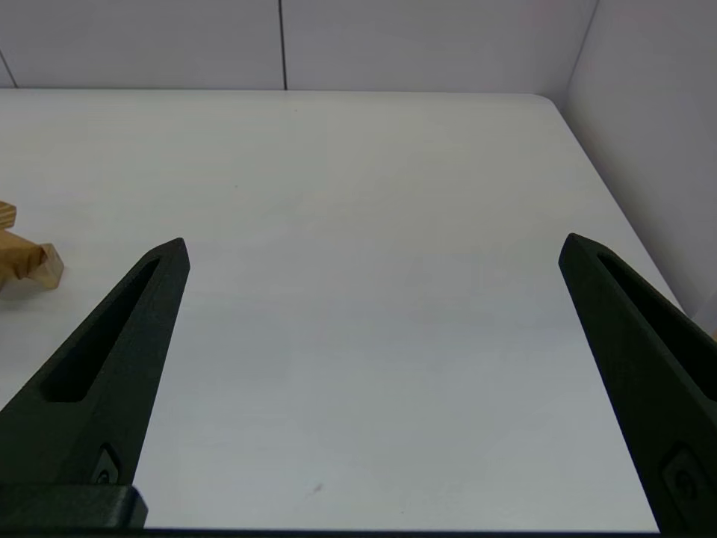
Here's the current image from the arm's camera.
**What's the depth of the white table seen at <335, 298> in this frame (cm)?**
40.0 centimetres

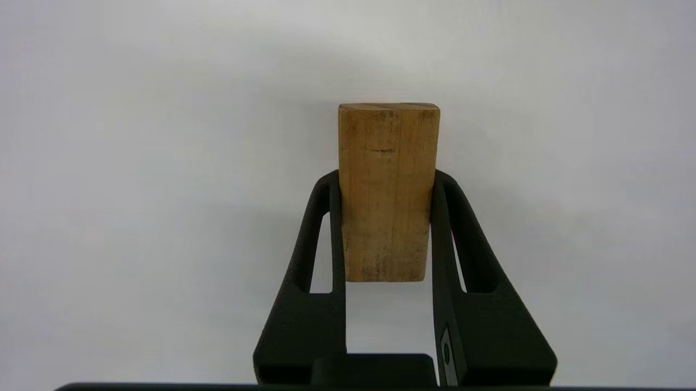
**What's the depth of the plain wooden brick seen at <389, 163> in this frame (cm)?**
12.1 centimetres

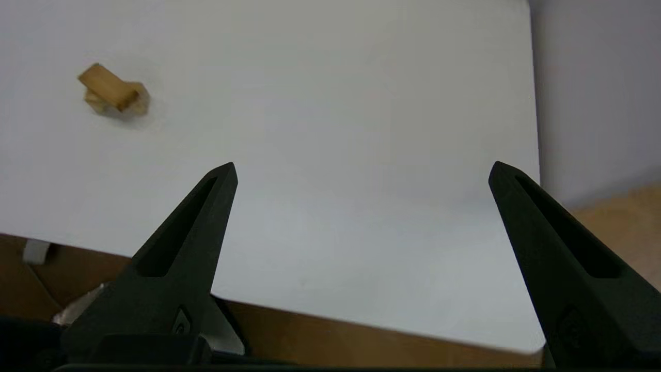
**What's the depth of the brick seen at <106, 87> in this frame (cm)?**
37.9 centimetres

